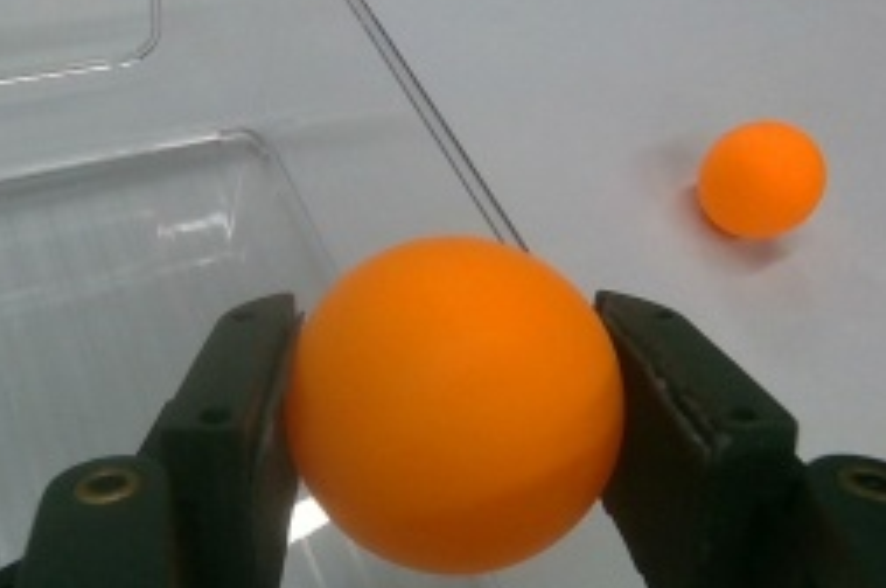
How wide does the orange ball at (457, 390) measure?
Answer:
3.5 cm.
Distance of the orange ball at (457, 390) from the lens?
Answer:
6.7 cm.
